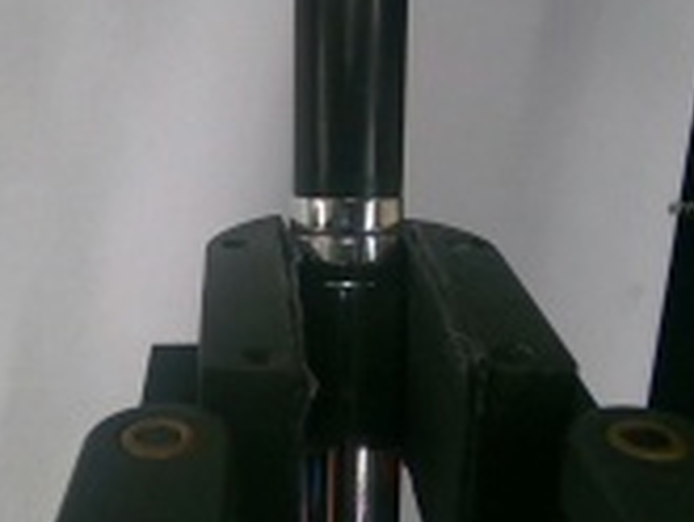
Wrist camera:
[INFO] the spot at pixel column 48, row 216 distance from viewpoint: 6.3 in
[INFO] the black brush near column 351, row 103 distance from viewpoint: 3.3 in
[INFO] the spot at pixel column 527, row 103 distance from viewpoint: 7.5 in
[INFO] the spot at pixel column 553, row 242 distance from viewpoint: 7.5 in
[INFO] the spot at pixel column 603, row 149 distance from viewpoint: 7.6 in
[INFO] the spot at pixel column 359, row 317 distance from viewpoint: 3.5 in
